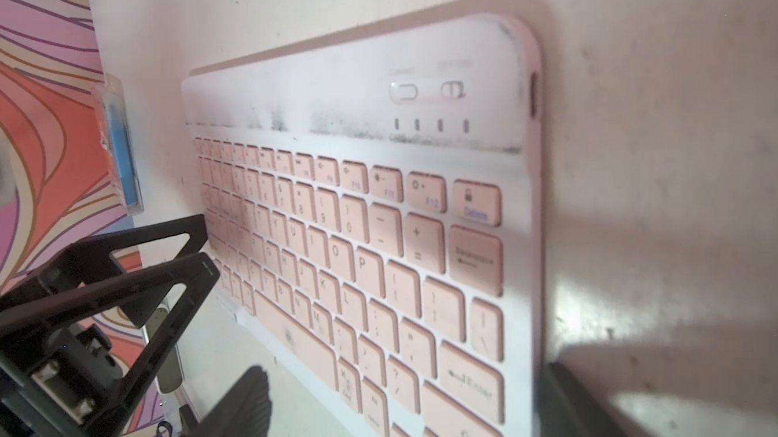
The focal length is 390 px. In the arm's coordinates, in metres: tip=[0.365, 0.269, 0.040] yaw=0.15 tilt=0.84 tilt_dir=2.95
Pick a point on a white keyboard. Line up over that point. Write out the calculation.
White keyboard: pixel (368, 146)
Going straight down, the gripper lands at: (468, 342)
Error right in the picture ≈ -0.040 m
Error up in the picture ≈ 0.049 m
Picture right, in the arm's axes = (cos(yaw), sin(yaw)) = (cos(0.15), sin(0.15)) = (0.989, 0.149)
Picture up, in the arm's axes = (-sin(yaw), cos(yaw)) = (-0.149, 0.989)
Move = error right × picture right + error up × picture up = -0.040 × (0.989, 0.149) + 0.049 × (-0.149, 0.989) = (-0.047, 0.043) m
Goal = tip + move = (0.365, 0.269) + (-0.047, 0.043) = (0.318, 0.312) m
Distance to move = √((-0.047)² + 0.043²) = 0.064 m
Lined up already (within 0.02 m)? 0.064 ≥ 0.02, so no
